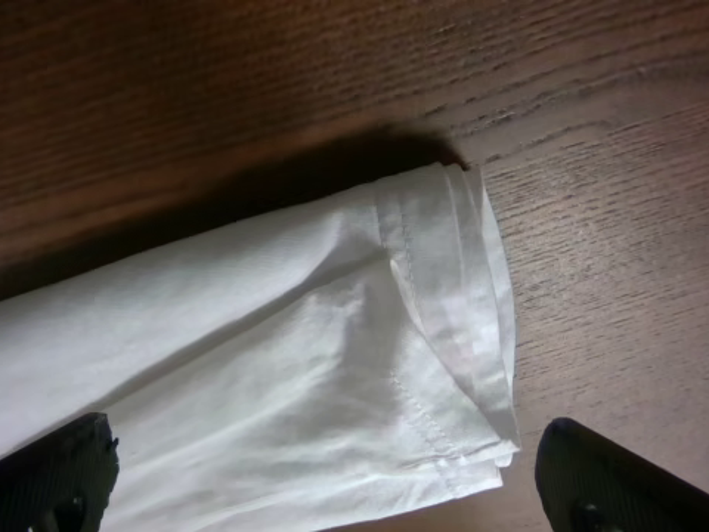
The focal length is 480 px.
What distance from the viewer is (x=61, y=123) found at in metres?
0.12

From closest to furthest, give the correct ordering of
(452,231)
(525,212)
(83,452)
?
(83,452) < (452,231) < (525,212)

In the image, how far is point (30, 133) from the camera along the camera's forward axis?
0.12 m

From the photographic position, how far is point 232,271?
130mm

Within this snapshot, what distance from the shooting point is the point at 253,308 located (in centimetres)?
13.6

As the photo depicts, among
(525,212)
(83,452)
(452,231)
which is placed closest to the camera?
(83,452)

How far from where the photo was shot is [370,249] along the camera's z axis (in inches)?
5.09

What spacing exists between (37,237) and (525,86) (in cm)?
14.5

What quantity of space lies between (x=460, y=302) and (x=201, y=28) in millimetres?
97

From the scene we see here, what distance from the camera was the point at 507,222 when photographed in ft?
0.51

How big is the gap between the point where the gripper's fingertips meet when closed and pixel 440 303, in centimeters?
5.4

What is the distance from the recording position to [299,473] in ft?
0.53

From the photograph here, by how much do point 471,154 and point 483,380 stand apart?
0.07 m

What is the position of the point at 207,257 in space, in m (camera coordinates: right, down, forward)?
(-0.040, -0.002, 0.130)

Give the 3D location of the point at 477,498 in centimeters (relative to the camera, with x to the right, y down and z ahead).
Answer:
(5.7, 10.9, 22.7)

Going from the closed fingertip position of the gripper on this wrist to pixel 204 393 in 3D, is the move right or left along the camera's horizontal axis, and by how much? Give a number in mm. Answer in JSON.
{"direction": "left", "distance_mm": 40}

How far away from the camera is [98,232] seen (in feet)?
0.44

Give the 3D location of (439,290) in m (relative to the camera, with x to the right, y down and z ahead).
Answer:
(0.023, 0.007, 0.132)

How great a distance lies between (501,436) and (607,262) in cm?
7.1

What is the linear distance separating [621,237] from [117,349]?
0.17 m

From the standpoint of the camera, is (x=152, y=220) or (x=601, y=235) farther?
(x=601, y=235)

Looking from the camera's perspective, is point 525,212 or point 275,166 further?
point 525,212

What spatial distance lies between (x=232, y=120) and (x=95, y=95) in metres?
0.04

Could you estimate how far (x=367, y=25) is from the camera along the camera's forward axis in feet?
0.40

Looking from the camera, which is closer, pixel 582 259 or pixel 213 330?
pixel 213 330

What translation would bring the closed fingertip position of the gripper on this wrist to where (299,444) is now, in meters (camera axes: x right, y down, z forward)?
(-0.012, 0.023, 0.060)

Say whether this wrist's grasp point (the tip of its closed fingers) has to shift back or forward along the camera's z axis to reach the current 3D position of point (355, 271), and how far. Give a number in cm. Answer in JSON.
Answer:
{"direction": "forward", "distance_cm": 3.7}
